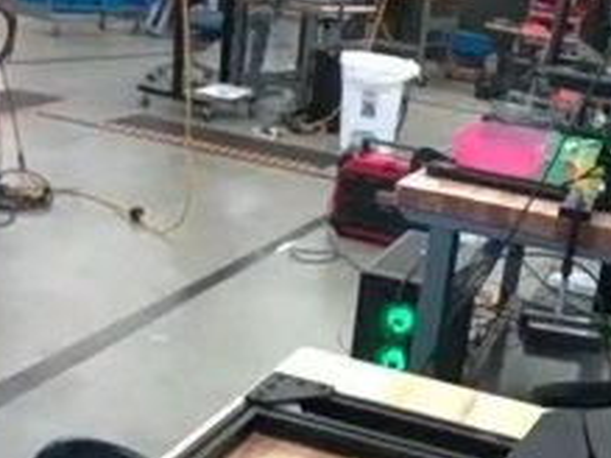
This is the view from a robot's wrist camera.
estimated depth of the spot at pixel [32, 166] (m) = 5.0
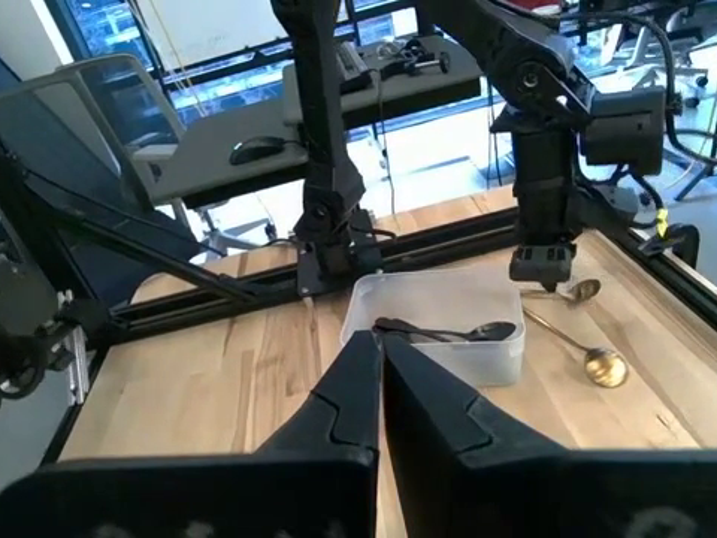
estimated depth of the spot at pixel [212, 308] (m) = 0.7
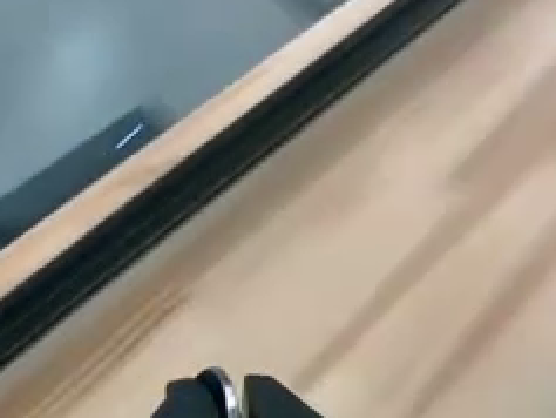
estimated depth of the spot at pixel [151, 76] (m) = 1.5
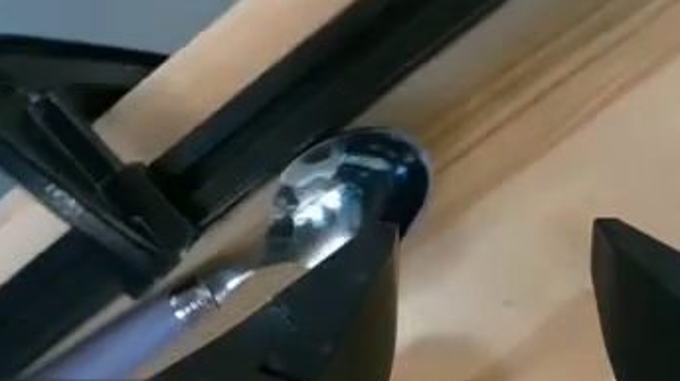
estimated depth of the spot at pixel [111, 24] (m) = 1.2
